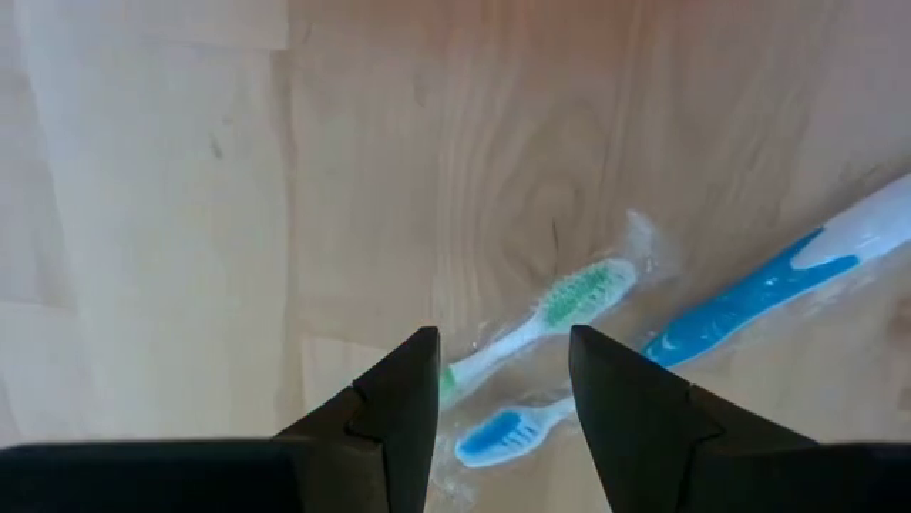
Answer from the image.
Measured sideways from the fingers, the position of the green-headed toothbrush seen at (x=548, y=317) is 1.7 centimeters right.
The along-axis distance from the fingertips to the green-headed toothbrush seen at (x=548, y=317) works out to 3.1 centimeters.
